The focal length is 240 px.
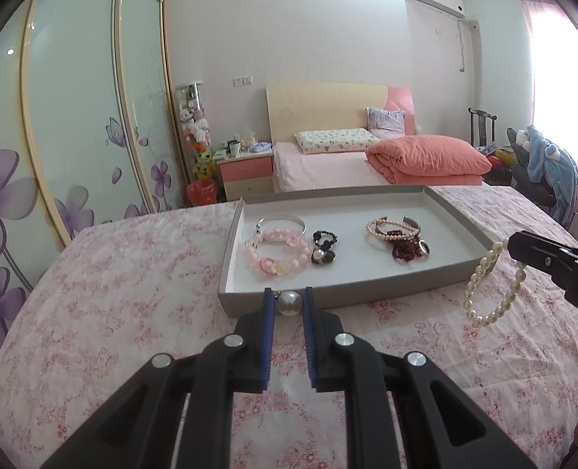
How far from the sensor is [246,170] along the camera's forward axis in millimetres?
1903

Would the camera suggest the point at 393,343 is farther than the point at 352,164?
No

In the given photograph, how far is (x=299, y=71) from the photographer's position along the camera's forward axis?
1.793 meters

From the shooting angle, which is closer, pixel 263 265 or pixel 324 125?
pixel 263 265

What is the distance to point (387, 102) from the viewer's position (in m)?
1.927

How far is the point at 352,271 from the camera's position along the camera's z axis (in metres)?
0.255

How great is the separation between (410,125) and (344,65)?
89.8cm

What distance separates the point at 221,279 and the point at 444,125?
9.930ft

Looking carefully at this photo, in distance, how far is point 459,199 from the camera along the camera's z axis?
15.26 inches

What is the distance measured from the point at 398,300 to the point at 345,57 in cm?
235.5

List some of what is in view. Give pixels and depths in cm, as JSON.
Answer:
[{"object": "bedspread", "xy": [116, 294], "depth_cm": 24.2}, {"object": "single round pearl", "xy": [288, 302], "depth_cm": 11.7}, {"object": "tray", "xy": [449, 271], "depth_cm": 20.0}]

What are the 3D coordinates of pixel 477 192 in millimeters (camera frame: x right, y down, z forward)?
(443, -100, 419)

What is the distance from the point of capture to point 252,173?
6.299 feet

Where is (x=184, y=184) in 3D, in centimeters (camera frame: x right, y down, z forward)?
(-101.5, -49.1, 211.7)

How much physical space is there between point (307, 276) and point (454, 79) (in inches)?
123.82

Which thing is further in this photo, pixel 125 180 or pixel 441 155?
pixel 125 180

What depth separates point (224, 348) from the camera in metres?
0.070

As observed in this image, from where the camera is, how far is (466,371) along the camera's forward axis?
0.133 m
